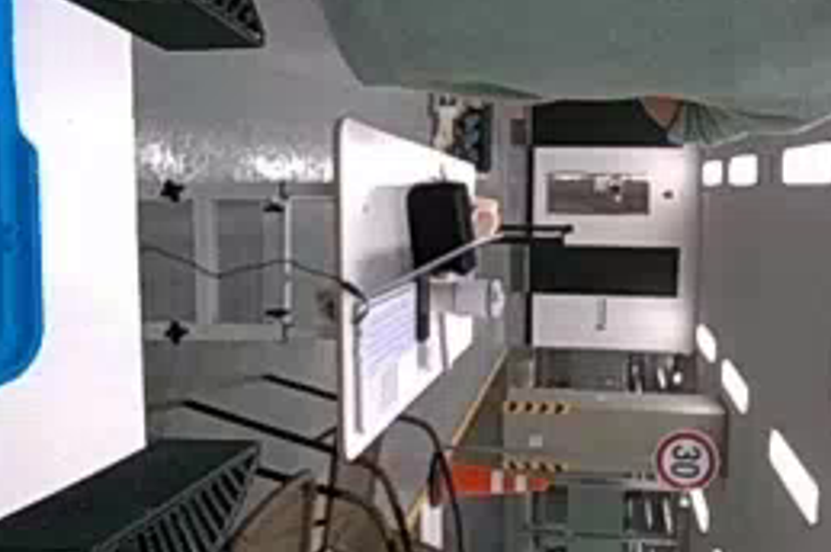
Is the round red-rimmed sign thinner than 82 cm in width? (Y/N) Answer: Y
Toward which side of the image, left or right, must the round red-rimmed sign move to be horizontally centred? Answer: left
